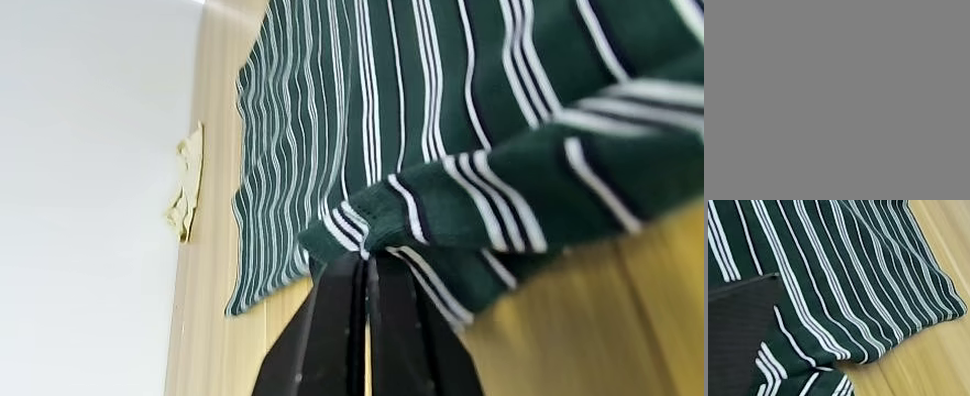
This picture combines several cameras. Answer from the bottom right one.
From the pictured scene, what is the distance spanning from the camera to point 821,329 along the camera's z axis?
0.204m

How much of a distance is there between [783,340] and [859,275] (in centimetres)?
9.3

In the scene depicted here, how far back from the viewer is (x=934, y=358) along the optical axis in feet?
0.912

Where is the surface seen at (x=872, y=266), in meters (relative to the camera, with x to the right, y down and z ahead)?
(0.030, -0.028, 0.274)

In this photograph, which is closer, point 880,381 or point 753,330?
point 753,330

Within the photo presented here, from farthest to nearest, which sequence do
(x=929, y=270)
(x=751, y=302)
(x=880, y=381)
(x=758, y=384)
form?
(x=929, y=270), (x=880, y=381), (x=758, y=384), (x=751, y=302)

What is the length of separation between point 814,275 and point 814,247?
0.024 m

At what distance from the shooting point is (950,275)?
366 millimetres

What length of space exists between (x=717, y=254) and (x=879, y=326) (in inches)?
4.77

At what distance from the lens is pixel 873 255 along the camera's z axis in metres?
0.282

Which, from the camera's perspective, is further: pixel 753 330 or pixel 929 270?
pixel 929 270

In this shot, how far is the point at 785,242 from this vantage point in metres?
0.219

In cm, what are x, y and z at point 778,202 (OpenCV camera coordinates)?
(-4.4, -7.0, 23.1)

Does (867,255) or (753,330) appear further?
(867,255)

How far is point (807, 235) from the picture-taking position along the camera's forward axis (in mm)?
236

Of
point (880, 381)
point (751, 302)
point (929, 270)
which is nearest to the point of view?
point (751, 302)

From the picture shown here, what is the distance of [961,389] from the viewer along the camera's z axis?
0.925ft

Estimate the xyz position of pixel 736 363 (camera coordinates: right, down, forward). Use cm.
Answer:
(-2.3, 1.5, 8.1)

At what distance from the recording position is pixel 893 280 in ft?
0.944

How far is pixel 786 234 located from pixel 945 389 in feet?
0.609

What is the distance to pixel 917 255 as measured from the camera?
333 millimetres

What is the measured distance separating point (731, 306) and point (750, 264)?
0.124m

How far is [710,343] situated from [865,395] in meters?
0.158
